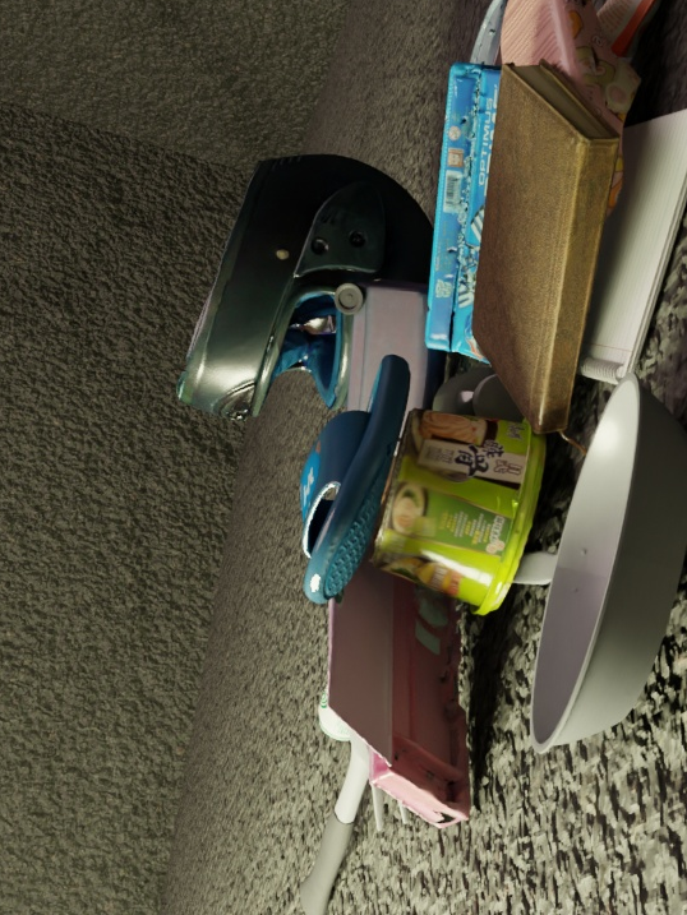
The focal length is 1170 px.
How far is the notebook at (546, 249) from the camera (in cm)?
77.6
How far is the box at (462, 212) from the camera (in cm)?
100.4
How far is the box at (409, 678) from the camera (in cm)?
86.5
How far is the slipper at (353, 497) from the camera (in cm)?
80.5
